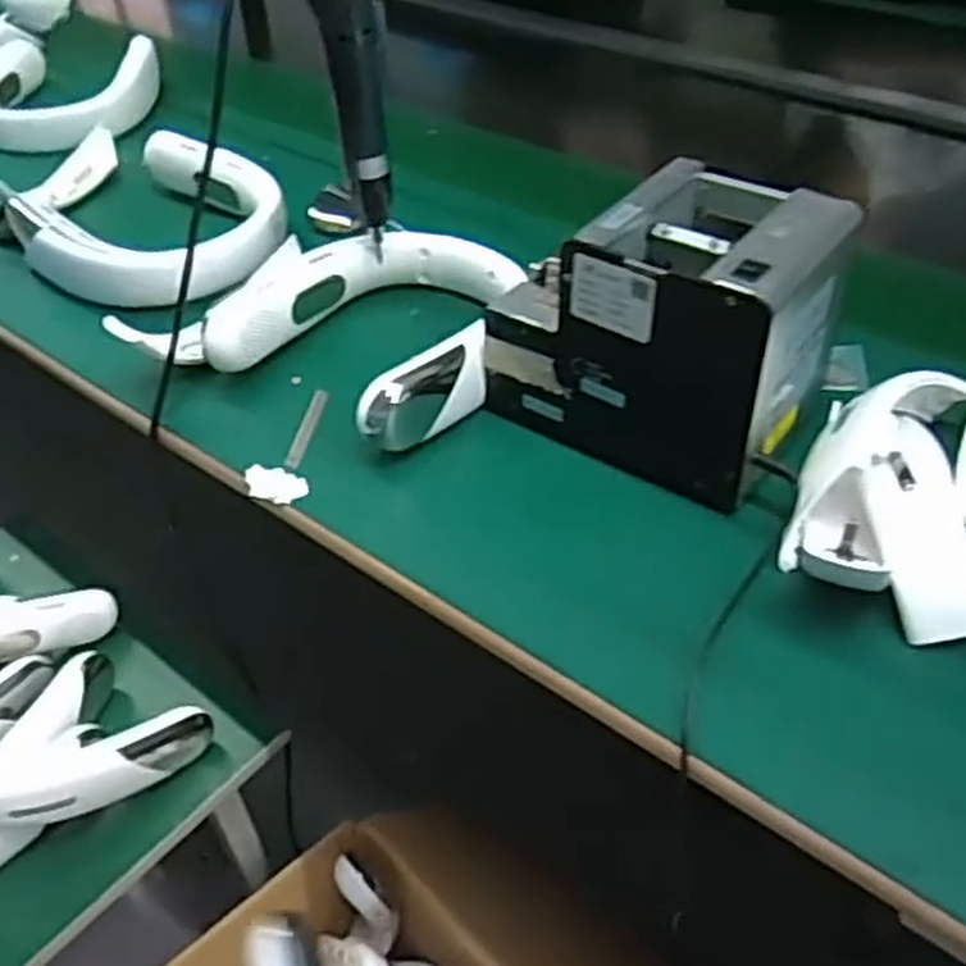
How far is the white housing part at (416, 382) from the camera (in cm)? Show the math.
Edges: (358, 431), (485, 360)
Physical size ≈ 9.3 cm
Size in the image = √((485 - 358)² + (431 - 360)²) = 145 px
Focal length ≈ 950 px
Distance from the camera = focal length · physical size / size in the image = 950 · 9.3 / 145 = 60.9 cm
